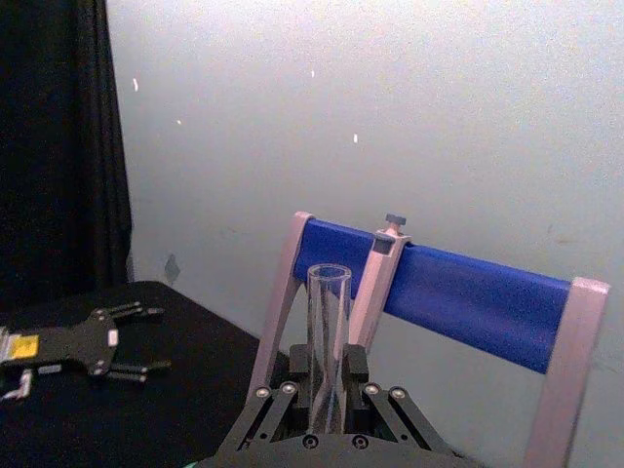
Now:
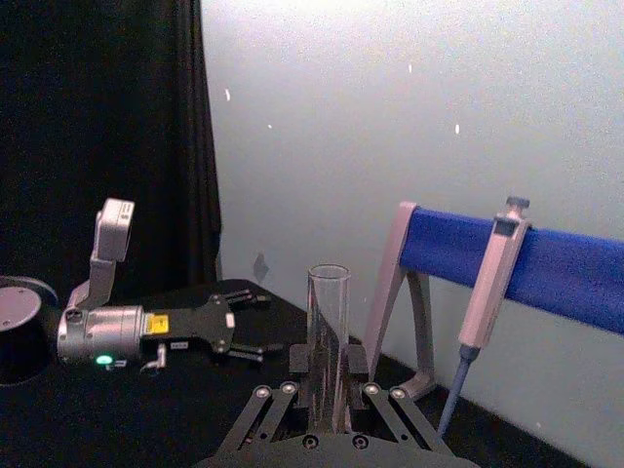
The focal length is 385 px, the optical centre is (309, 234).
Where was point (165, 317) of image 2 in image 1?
[34, 338]
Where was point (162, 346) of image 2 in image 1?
[27, 372]
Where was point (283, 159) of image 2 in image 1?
[192, 157]
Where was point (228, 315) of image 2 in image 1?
[111, 332]
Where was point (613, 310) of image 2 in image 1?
[472, 325]
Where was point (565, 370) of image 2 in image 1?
[447, 372]
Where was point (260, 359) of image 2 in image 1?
[143, 379]
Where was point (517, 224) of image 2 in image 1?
[393, 242]
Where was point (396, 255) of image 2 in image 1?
[290, 266]
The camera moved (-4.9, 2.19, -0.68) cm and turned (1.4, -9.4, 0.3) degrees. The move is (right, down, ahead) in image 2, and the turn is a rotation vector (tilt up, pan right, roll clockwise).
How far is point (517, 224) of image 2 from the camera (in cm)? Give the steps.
Match in image 1: (393, 242)
Lens distortion: small
Without the rotation = (393, 242) rotated by (-1.4, 9.4, -0.3) degrees = (462, 251)
Shift in x = 462 - 517 = -55 px
Pixels from centre = 462 - 309 = 153 px
Depth = (focal length * move right - pixels from centre * move ahead) / shift = (385 * (-4.9) - 153 * (-0.68)) / (-55) = (-1886.5 - (-104.04)) / (-55) = -1782.46 / (-55) = 32.4 cm
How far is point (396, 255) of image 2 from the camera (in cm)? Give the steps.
Match in image 1: (290, 266)
Lens distortion: small
Without the rotation = (290, 266) rotated by (-1.4, 9.4, -0.3) degrees = (354, 276)
Shift in x = 354 - 396 = -42 px
Pixels from centre = 354 - 309 = 45 px
Depth = (focal length * move right - pixels from centre * move ahead) / shift = (385 * (-4.9) - 45 * (-0.68)) / (-42) = (-1886.5 - (-30.6)) / (-42) = -1855.9 / (-42) = 44.2 cm
